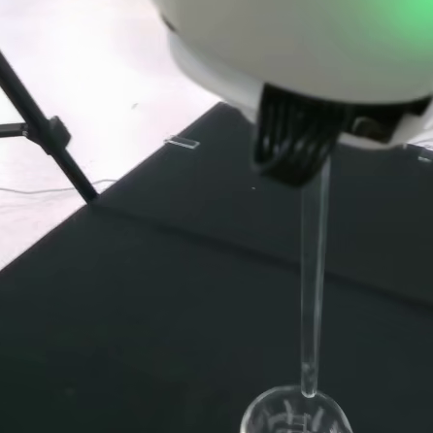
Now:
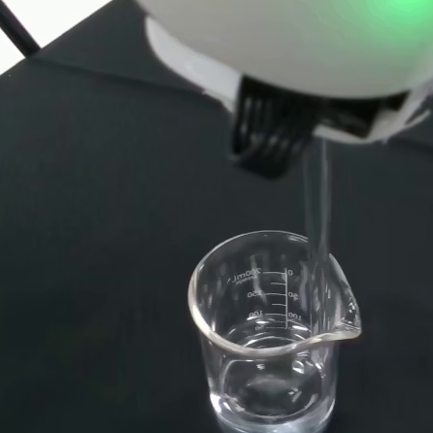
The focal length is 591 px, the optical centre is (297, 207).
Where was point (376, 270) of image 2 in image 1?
[369, 407]
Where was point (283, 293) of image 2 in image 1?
[301, 431]
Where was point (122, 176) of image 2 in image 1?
[169, 315]
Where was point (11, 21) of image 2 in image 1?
[78, 174]
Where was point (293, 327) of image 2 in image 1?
out of view
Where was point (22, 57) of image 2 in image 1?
[84, 203]
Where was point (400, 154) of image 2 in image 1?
[389, 305]
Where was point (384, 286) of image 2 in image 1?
[375, 421]
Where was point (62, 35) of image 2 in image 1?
[117, 183]
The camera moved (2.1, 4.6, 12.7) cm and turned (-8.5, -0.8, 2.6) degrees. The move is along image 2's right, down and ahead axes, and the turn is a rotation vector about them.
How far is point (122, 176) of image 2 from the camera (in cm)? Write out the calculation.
Same point in image 1: (169, 315)
Lens distortion: small
With the camera's turn undone = (169, 315) rotated by (8.5, 0.8, -2.6) degrees = (183, 231)
Disparity in x = 183 − 122 = 61 px
Pixels from centre = 183 − 297 = -114 px
Depth = (focal length × move right − pixels from centre × move ahead) ÷ disparity = (591 × 2.1 − (-114) × 12.7) ÷ 61 = (1241.1 − (-1447.8)) ÷ 61 = 2688.9 ÷ 61 = 44.1 cm
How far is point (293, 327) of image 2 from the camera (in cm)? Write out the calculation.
Same point in image 1: out of view, so can't triangulate
Estimated depth ≈ 31.4 cm
